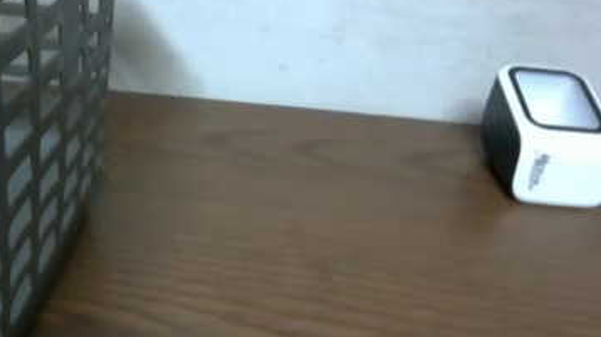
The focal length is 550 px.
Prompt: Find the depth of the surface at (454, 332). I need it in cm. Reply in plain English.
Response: Relative to the camera, the surface at (454, 332) sits at a depth of 34.7 cm.

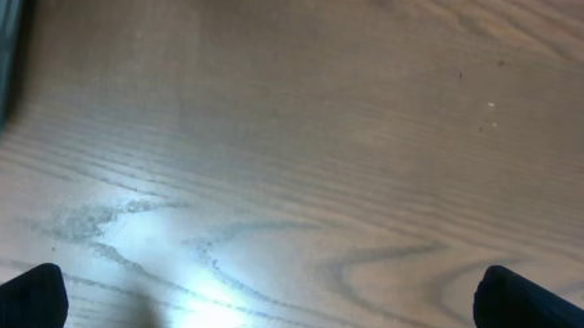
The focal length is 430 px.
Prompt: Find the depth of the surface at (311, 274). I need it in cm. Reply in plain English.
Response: Relative to the camera, the surface at (311, 274) sits at a depth of 36.4 cm.

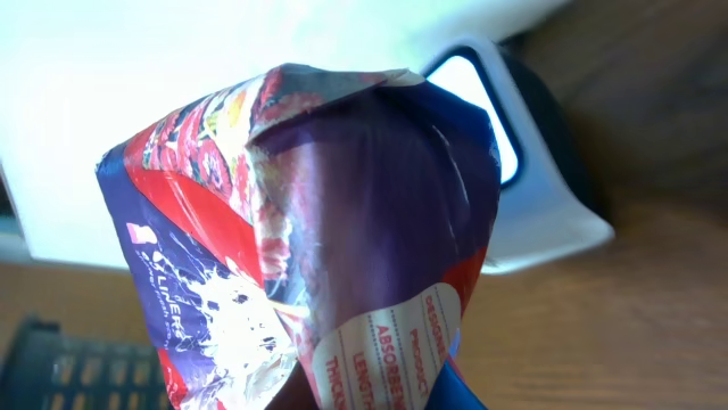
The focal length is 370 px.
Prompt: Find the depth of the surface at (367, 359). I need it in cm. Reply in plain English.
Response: Relative to the camera, the surface at (367, 359) sits at a depth of 6.3 cm.

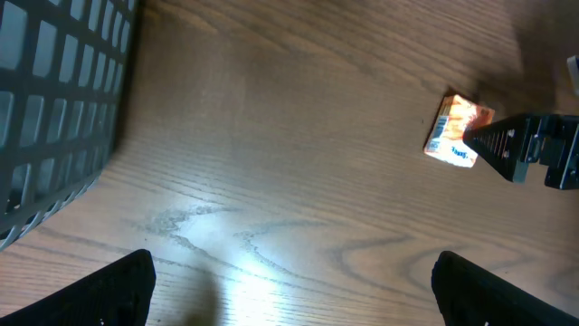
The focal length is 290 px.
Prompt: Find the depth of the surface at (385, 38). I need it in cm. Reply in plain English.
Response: Relative to the camera, the surface at (385, 38) sits at a depth of 33.6 cm.

